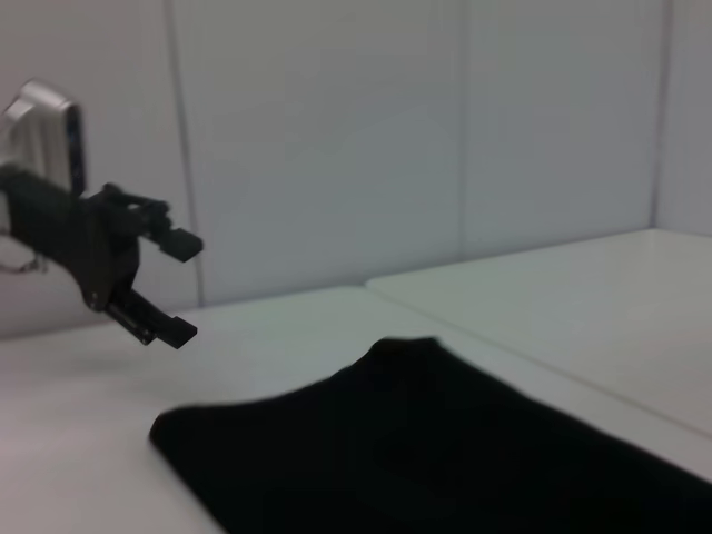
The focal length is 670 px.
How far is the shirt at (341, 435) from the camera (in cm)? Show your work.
Real span ≈ 31.7 cm
Edge pixels: (150, 435), (610, 435)
Apparent span = 610 - 150 = 460 px
Depth = focal length × real span / apparent span = 670 × 31.7 / 460 = 46.2 cm
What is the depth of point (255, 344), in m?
0.662
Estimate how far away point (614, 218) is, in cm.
112.2
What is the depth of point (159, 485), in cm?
42.2
